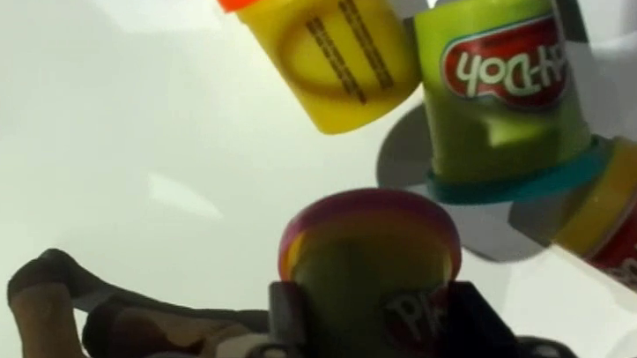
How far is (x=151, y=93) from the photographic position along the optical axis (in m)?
0.254

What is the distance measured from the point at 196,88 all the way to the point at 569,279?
155 millimetres

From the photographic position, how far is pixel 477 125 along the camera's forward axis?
0.184m

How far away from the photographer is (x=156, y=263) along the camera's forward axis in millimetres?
286

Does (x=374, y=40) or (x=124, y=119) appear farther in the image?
(x=124, y=119)

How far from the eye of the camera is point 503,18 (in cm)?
17.9

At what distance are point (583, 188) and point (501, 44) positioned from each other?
0.049 metres

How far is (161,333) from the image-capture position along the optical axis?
10.94 inches

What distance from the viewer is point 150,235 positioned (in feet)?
0.922

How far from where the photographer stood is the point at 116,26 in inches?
9.70

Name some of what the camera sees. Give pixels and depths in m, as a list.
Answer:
- teal-lidded green tub (504, 115): 0.181 m
- red-orange-lidded yellow tub (337, 45): 0.186 m

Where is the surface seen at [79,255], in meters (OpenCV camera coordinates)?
(-0.114, 0.036, 0.297)

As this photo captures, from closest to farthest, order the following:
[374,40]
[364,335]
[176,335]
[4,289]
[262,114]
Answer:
[364,335], [374,40], [262,114], [176,335], [4,289]

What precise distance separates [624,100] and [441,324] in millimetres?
107

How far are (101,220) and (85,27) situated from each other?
8.5cm

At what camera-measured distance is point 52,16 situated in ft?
0.826

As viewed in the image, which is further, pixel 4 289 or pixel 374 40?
pixel 4 289

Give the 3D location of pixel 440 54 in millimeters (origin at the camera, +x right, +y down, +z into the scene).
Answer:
(33, -34, 186)
